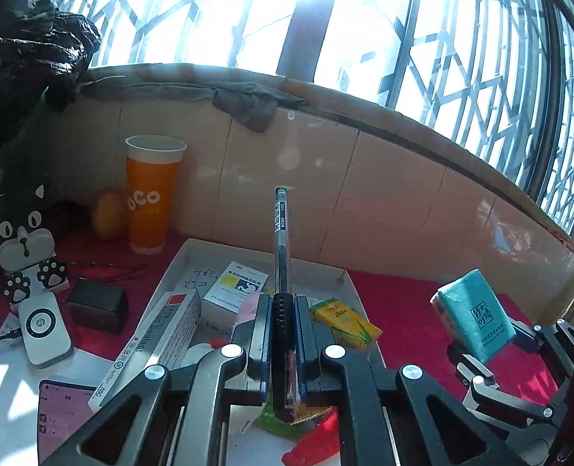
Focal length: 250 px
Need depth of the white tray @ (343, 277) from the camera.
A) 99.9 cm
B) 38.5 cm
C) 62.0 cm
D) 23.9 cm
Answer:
B)
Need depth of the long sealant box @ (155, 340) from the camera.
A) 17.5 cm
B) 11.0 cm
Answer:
A)
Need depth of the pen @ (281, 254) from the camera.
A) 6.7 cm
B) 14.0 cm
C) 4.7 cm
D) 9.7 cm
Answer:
B)
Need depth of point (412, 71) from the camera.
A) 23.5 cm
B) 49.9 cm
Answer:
B)
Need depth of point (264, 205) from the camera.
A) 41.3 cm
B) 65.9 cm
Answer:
A)
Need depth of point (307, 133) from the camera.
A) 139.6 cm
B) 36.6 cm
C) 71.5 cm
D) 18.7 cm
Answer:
B)
